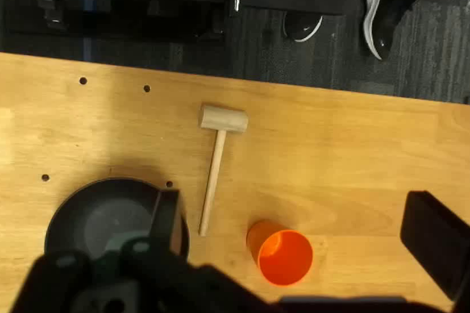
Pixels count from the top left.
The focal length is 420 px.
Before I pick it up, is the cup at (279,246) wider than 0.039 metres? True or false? true
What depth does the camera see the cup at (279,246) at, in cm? 62.1
